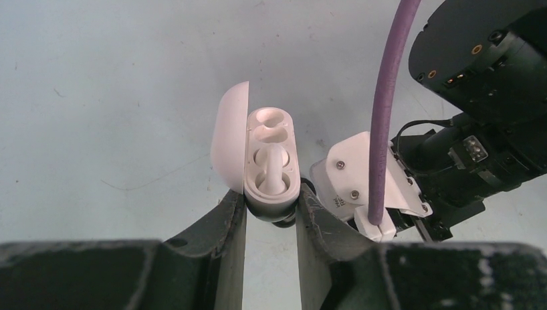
> depth from camera for the point at 527,132
Give it in millimetres.
158 mm
> Which of these two is further from the camera: the point at 384,223, the point at 310,160?
the point at 310,160
> How far does the point at 417,55 lie from the point of view of this shot in millimetres?
154 mm
> Find the distance between the point at 348,125 and the camera. Give it in millimetres.
398 mm
> Guess how far the point at 66,180 is from the lens. Give it in millimetres.
345 mm
> Distance from the point at 348,125 to the point at 310,160 in millimetres?
77 mm
